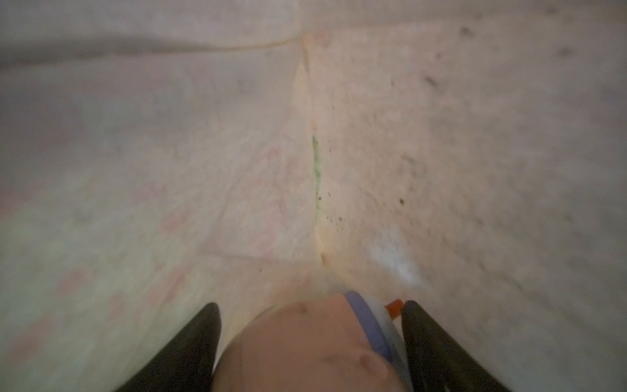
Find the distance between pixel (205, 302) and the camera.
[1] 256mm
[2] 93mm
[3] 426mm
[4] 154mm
4
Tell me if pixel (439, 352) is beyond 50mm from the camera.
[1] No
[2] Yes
2
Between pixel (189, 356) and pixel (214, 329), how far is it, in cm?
1.8cm
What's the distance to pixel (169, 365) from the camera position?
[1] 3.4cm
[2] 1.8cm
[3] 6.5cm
3
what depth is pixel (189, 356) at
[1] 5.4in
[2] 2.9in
2
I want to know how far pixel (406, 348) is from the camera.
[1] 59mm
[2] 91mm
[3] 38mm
2
